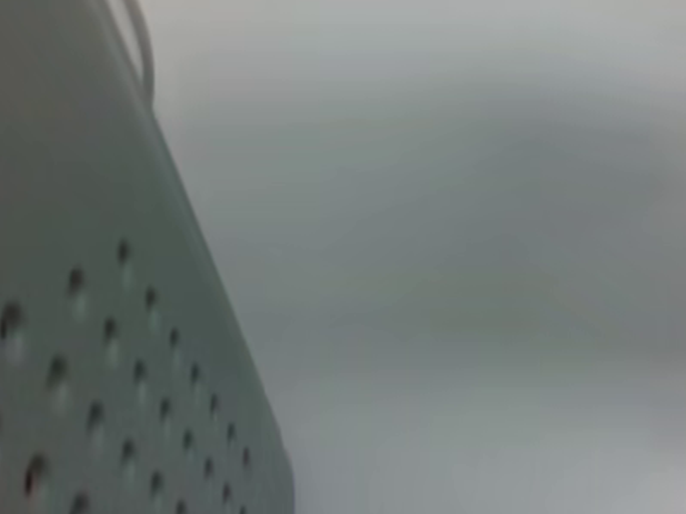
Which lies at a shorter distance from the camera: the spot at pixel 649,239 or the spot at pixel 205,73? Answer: spot at pixel 649,239
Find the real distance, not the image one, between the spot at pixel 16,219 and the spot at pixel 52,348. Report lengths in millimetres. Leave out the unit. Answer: 14
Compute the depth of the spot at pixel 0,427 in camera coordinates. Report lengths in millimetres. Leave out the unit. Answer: 88
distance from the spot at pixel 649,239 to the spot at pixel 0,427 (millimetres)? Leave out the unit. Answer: 193
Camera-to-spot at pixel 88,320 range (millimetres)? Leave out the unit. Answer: 110
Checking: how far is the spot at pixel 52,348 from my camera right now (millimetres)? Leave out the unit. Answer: 100
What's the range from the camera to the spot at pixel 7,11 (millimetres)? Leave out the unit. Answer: 93
